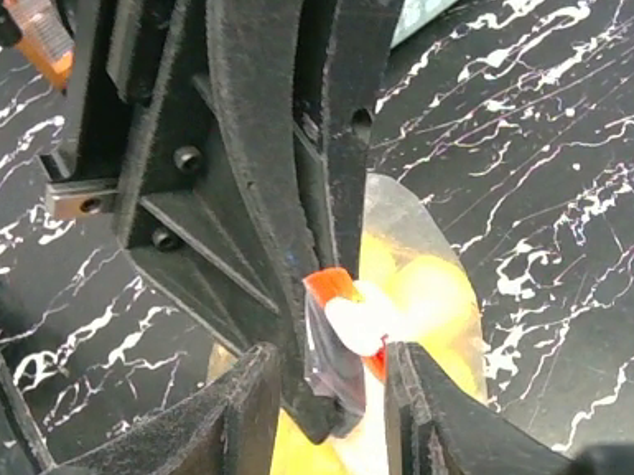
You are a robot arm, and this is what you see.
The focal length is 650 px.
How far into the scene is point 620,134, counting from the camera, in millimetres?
About 450 millimetres.
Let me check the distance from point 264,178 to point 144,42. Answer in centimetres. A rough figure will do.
Looks like 4 centimetres.
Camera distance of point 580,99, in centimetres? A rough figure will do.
About 47 centimetres from the camera.
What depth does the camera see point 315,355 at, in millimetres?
I'd say 158 millimetres.
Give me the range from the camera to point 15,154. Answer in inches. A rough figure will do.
The depth is 25 inches.
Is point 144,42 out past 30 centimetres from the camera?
no
